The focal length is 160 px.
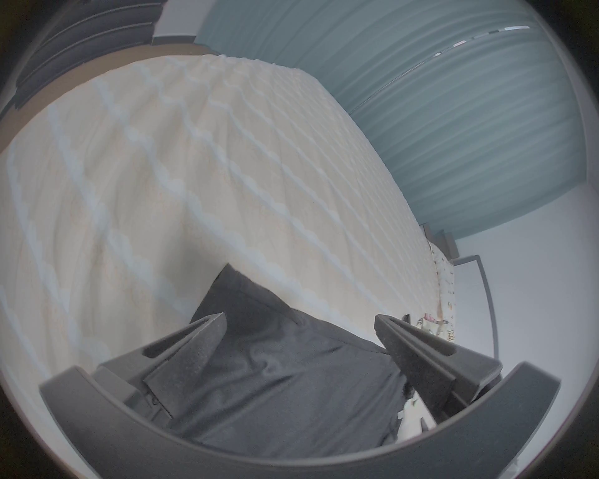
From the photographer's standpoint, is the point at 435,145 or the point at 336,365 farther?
the point at 435,145

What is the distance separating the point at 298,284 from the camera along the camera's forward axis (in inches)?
7.63

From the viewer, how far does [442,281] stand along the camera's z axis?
0.954 meters

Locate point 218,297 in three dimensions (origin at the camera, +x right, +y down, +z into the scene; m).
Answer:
(-0.068, 0.049, 0.125)

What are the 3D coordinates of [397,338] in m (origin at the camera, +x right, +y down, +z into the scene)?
(0.049, 0.049, 0.065)

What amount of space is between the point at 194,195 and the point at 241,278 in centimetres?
9.7

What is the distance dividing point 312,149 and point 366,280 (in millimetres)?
299

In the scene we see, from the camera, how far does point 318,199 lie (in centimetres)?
28.0

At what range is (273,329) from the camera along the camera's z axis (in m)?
0.146

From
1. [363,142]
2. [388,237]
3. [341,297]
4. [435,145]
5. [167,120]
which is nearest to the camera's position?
[167,120]

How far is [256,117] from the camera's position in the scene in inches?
9.78

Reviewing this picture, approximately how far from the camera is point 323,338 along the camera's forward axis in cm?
18.3

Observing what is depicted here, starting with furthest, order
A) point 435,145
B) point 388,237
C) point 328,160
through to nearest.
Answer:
point 435,145
point 388,237
point 328,160

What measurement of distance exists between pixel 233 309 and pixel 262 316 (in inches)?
1.14

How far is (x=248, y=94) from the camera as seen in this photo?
25.5cm

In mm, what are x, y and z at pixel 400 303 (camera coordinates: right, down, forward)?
(291, 183, 399)

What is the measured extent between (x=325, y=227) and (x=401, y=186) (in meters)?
1.405

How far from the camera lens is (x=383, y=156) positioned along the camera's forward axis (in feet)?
3.732

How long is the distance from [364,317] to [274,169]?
29.3 centimetres

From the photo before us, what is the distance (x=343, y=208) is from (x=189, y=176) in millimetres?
278

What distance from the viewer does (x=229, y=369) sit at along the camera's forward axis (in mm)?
107

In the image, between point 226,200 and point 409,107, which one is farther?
point 409,107

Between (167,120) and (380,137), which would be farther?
(380,137)
